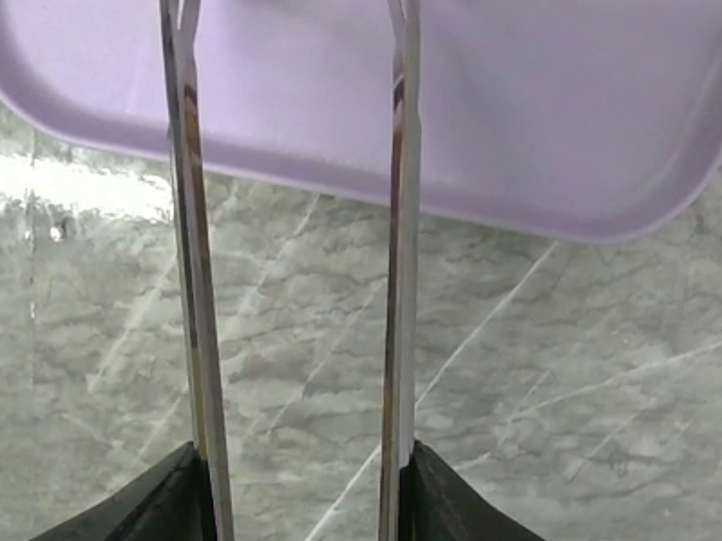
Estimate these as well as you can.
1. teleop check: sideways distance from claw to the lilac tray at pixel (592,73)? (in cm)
Just about 8.2cm to the right.
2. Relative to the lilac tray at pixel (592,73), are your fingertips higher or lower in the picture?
The fingertips are lower in the picture.
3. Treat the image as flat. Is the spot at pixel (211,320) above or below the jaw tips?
In the image, the spot at pixel (211,320) is above the jaw tips.
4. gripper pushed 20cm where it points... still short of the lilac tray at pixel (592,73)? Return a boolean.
false
